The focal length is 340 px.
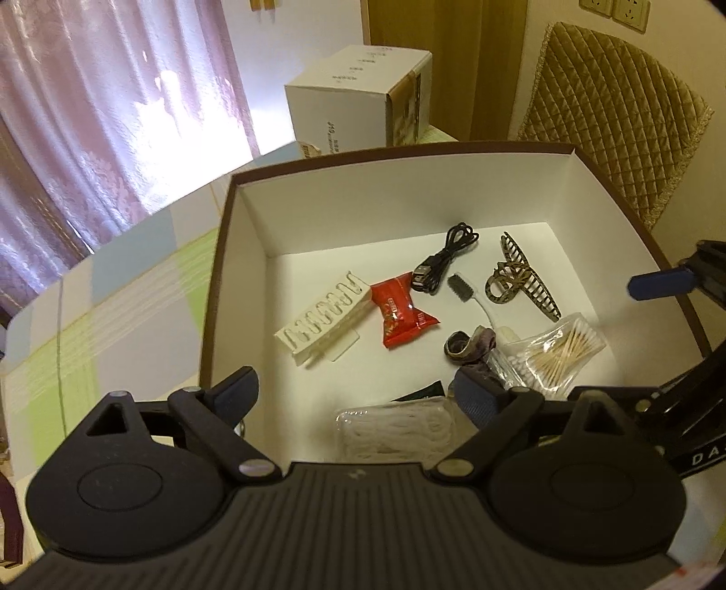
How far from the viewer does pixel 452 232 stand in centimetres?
33.9

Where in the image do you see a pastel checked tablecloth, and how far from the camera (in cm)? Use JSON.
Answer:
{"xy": [113, 299], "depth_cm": 35.0}

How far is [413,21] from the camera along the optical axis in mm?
449

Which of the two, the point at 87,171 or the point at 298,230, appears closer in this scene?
the point at 298,230

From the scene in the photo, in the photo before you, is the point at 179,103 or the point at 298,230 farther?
the point at 179,103

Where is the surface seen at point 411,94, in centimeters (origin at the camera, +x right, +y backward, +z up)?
(6.6, -36.5, 24.0)

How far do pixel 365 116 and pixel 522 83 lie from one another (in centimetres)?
68.5

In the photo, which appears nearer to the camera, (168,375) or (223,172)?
(168,375)

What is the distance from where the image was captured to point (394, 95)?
316 mm

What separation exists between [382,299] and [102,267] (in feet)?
1.31

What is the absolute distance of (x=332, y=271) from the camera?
1.138ft

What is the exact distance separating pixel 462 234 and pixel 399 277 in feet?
0.32

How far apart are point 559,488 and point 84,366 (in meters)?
0.44

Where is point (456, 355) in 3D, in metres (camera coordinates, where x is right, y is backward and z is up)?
(0.074, -0.242, -0.049)

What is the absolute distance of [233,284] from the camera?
0.24m

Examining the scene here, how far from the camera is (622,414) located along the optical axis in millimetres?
68

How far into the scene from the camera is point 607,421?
0.07m

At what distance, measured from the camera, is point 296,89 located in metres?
0.34
